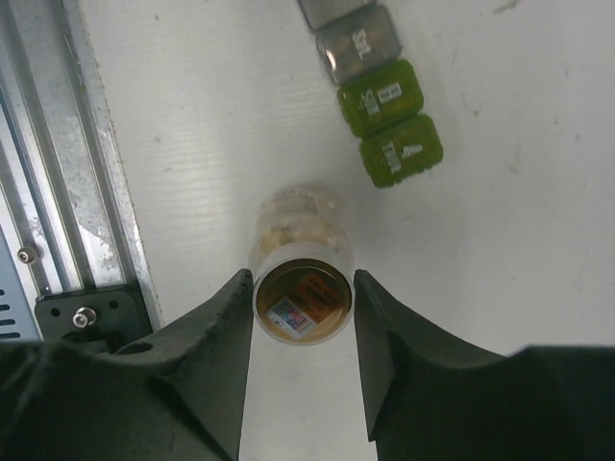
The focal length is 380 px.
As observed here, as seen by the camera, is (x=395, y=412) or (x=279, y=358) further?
(x=279, y=358)

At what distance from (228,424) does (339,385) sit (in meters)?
0.18

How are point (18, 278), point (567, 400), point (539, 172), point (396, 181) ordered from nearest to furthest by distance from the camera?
1. point (567, 400)
2. point (396, 181)
3. point (539, 172)
4. point (18, 278)

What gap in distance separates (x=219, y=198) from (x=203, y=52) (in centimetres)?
8.3

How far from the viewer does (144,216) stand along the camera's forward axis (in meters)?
0.23

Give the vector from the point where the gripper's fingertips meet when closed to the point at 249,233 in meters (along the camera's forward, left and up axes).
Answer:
(0.085, 0.036, 0.017)

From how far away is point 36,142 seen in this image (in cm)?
22.5

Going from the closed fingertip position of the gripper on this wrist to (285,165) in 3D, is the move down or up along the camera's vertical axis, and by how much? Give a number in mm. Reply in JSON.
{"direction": "up", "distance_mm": 58}

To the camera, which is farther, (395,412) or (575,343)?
(575,343)

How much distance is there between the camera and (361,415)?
0.27 metres

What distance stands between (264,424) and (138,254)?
0.492 feet

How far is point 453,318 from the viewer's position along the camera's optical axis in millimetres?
248

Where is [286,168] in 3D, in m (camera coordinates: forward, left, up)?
(0.225, 0.013, 0.039)

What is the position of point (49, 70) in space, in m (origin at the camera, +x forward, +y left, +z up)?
(0.215, 0.151, 0.095)

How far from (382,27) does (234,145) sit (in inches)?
4.03

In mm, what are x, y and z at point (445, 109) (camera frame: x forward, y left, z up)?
(216, -79, 72)

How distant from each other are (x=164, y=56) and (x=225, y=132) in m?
0.05

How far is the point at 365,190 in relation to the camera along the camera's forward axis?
0.747 ft

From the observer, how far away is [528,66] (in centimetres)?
21.0

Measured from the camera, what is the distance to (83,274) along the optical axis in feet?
0.81

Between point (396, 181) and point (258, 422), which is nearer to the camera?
point (396, 181)

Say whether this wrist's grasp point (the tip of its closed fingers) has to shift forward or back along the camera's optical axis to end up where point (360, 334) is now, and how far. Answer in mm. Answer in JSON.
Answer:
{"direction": "back", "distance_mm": 19}

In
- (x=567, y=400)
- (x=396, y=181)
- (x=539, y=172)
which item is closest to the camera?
(x=567, y=400)

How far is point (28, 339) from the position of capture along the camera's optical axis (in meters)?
0.26

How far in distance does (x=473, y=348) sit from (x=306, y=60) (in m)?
0.18

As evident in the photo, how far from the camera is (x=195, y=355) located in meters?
0.07

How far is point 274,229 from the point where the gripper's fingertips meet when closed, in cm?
3.2
